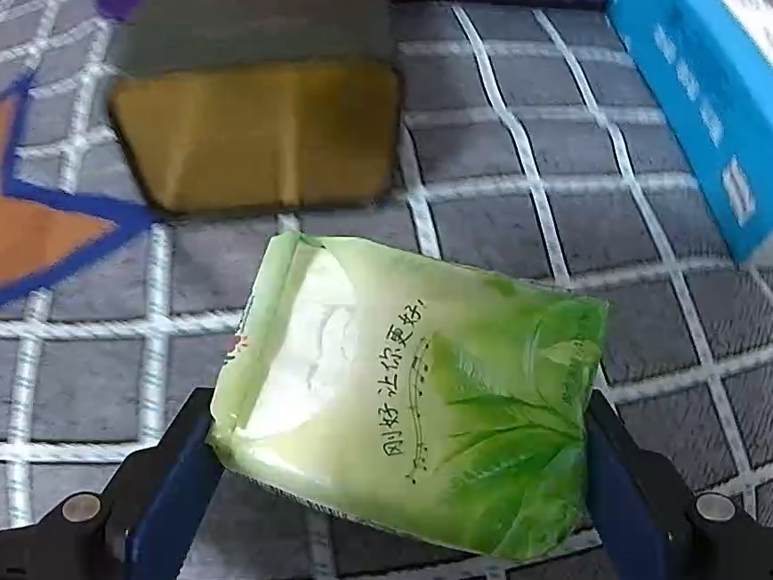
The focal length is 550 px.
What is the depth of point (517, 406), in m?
0.100
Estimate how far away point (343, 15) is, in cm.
13.5
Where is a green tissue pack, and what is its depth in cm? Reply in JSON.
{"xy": [407, 393], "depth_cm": 10.1}
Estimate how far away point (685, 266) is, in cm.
17.7
